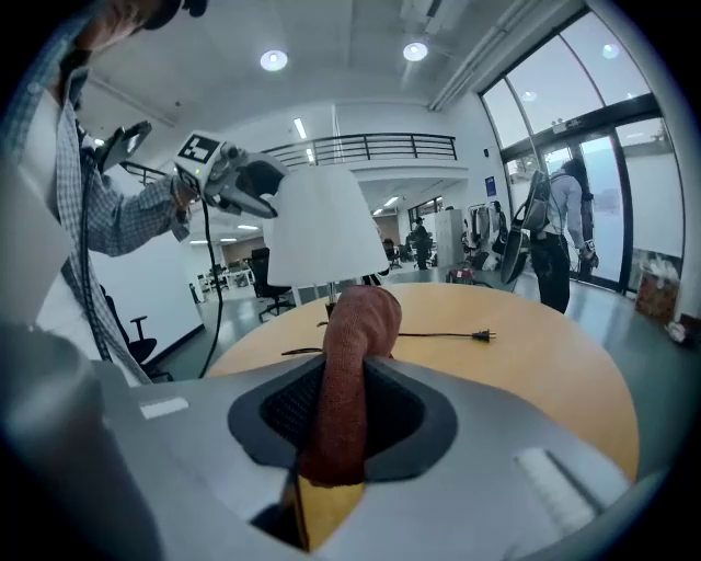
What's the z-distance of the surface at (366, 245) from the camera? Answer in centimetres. 21.8
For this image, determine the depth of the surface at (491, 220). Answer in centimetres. 281.7
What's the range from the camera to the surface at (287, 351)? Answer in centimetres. 40.9
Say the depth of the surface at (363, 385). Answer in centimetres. 8.8
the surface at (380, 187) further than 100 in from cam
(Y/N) Y.
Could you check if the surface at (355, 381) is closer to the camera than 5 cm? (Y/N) N.
